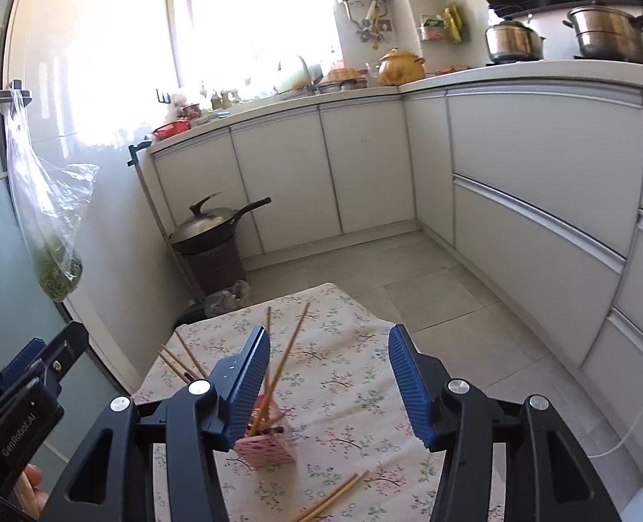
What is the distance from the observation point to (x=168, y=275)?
1.121 m

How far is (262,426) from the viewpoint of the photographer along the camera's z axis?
0.318 meters

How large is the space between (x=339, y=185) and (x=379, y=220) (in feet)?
0.952

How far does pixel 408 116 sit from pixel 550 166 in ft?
2.728

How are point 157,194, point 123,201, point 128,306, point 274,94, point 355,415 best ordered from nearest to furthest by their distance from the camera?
1. point 355,415
2. point 128,306
3. point 123,201
4. point 157,194
5. point 274,94

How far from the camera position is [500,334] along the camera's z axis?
2.509 ft

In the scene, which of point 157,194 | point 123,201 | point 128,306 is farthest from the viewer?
point 157,194

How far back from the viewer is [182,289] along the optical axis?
122.7 centimetres

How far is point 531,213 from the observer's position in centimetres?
59.7

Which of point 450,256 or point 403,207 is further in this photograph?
point 403,207

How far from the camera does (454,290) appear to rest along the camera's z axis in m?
1.016

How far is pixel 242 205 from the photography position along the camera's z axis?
4.269ft

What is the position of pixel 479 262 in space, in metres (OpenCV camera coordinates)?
(0.588, 0.003, 0.942)

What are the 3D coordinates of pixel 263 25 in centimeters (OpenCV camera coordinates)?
(-39.8, -156.3, 136.8)

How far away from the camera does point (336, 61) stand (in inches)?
58.97

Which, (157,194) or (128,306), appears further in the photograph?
(157,194)

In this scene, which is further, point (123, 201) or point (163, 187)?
point (163, 187)

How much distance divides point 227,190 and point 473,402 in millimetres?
1333

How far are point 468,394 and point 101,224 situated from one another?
99.3cm

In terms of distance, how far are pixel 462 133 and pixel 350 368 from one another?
83.0 centimetres

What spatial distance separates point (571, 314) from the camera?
0.497 m

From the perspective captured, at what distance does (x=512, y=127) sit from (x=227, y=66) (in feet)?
5.664

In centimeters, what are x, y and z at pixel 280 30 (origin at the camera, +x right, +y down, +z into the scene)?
(-28.5, -151.7, 139.4)
